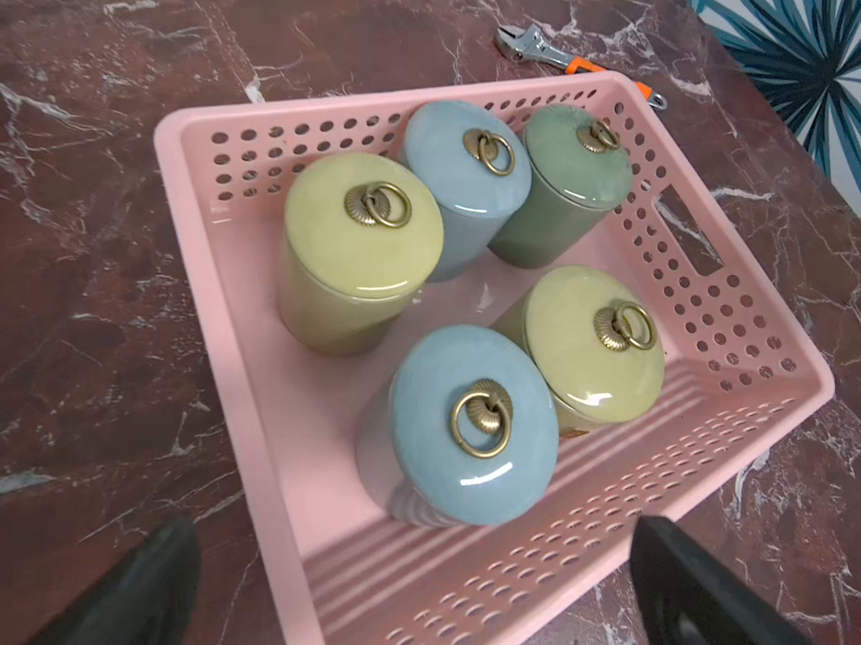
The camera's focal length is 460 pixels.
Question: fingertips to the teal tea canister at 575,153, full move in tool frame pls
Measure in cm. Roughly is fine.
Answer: 10 to the right, 2 up, 23 forward

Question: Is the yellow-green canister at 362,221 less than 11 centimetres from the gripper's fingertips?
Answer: Nope.

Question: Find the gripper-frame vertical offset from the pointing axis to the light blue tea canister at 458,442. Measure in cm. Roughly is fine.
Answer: 5 down

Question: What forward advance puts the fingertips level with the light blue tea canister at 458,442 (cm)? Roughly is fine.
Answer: 7

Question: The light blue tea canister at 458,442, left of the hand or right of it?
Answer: right

